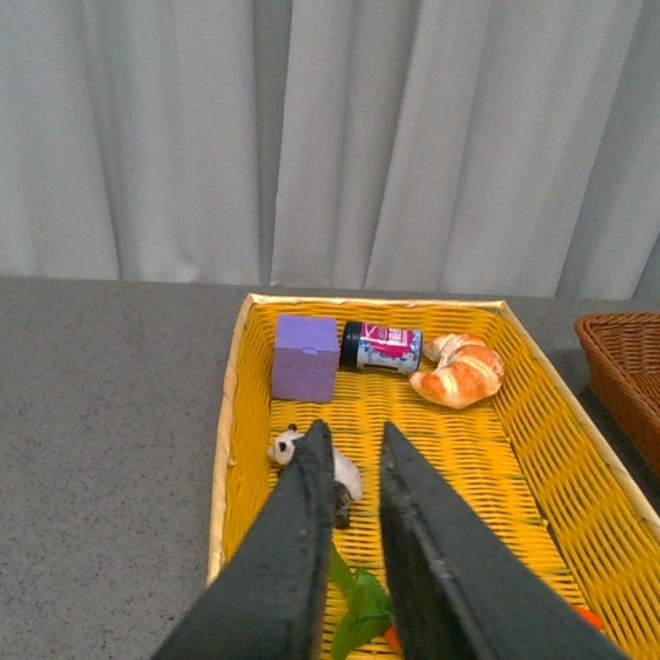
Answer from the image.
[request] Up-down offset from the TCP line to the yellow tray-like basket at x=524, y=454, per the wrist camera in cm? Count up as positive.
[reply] -25.7
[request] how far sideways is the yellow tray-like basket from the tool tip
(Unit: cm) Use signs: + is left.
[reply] -18.8
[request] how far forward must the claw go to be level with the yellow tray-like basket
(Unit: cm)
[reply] 28.0
